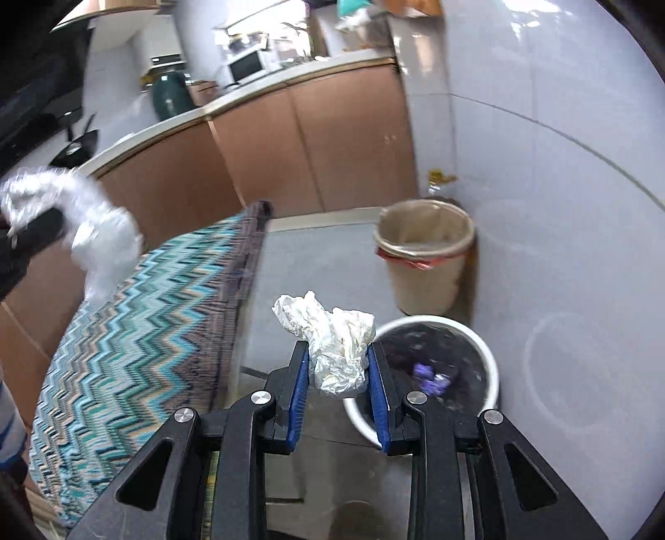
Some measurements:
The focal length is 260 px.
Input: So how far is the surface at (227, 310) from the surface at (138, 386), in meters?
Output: 0.145 m
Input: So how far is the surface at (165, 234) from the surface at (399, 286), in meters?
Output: 0.860 m
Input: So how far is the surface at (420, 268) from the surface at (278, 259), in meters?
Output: 0.761 m
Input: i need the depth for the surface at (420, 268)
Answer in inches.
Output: 21.7 in
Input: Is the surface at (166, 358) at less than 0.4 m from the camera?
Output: Yes
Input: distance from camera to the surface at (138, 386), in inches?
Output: 8.0 in
